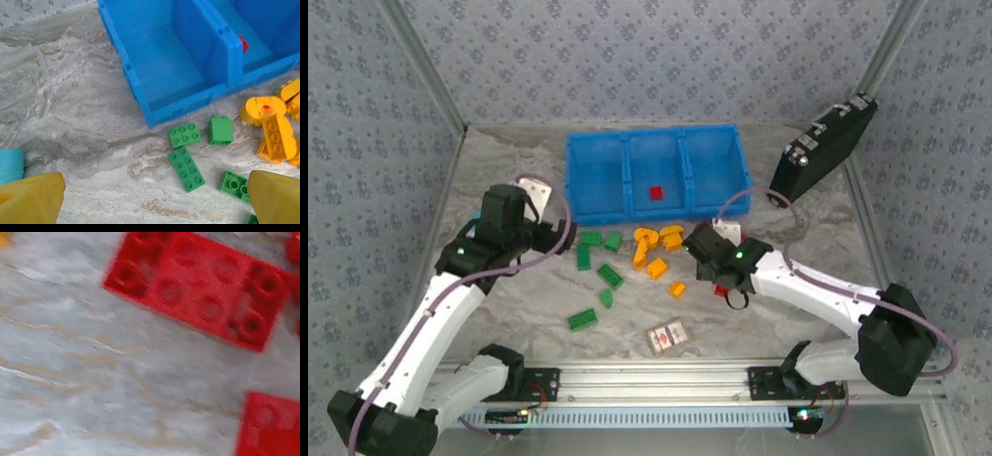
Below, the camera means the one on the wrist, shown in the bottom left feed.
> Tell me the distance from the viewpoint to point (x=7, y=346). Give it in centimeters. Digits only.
19.0
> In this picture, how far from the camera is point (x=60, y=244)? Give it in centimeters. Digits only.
19.1
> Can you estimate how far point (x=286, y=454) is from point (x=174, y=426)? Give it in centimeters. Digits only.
4.6
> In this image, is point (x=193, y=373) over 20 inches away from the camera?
no
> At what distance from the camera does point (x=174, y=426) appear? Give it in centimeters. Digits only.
17.8
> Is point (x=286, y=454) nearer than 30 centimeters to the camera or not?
yes
